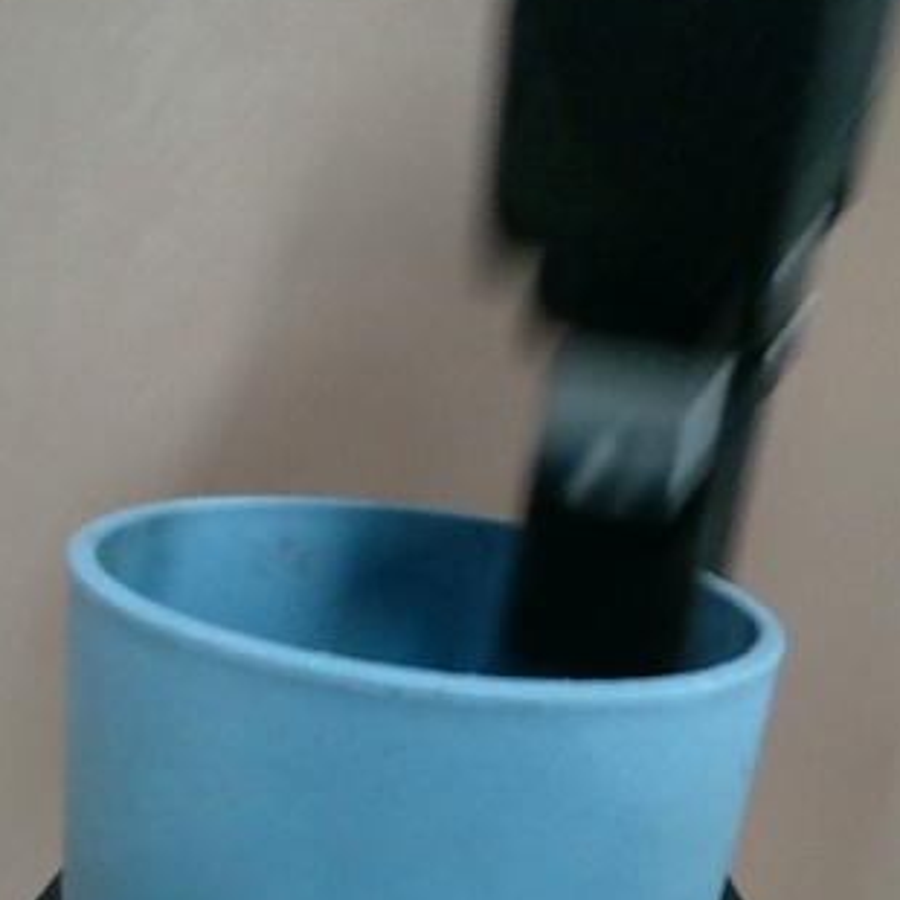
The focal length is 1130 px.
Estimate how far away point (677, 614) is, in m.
0.145
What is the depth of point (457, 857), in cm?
10.1
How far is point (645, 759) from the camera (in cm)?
10.6
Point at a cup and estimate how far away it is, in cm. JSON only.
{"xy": [396, 895], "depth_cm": 10.2}
